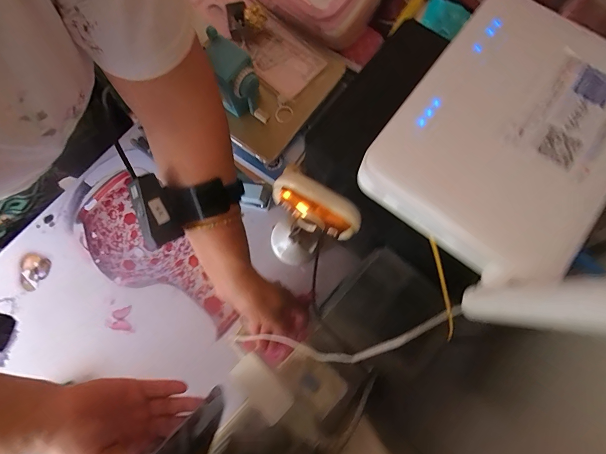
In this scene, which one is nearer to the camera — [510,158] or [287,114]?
[510,158]

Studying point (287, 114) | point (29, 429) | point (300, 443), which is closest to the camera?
point (29, 429)

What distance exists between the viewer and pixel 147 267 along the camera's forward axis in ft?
1.54

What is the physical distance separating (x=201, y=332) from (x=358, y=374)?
0.22 m

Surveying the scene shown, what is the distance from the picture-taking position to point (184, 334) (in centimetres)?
44.9

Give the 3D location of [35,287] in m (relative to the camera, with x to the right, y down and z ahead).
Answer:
(-0.374, 0.085, 0.461)

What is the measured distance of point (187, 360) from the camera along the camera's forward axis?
1.439 feet

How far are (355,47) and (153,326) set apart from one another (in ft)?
1.57

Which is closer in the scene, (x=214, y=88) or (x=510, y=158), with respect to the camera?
(x=510, y=158)

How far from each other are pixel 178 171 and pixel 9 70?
0.460ft

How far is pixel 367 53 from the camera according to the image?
0.47 m

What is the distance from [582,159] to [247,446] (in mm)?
412

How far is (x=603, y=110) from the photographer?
0.21m

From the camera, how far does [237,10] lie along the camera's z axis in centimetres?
43.4

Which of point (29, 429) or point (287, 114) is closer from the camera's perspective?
point (29, 429)

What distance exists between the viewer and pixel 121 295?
457 millimetres

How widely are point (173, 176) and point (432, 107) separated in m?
0.25

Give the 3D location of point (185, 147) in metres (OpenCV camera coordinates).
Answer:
(-0.115, -0.078, 0.324)

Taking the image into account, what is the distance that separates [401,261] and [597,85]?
0.19 metres

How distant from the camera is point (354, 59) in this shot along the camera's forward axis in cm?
46.7

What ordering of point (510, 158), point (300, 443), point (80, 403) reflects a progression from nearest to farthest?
point (510, 158), point (80, 403), point (300, 443)

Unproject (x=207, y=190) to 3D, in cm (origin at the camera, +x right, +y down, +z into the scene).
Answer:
(-9.7, -3.7, 33.4)

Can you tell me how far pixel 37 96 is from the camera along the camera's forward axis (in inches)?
9.51
